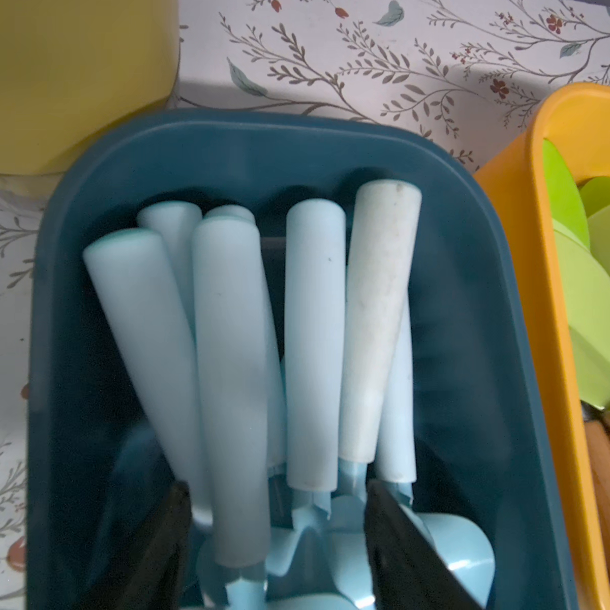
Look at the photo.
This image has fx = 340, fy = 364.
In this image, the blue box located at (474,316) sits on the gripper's right.
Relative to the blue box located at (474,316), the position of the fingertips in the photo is lower.
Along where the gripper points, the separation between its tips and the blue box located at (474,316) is 3 inches.
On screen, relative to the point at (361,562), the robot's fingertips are higher.
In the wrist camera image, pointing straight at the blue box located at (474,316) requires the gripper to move up.
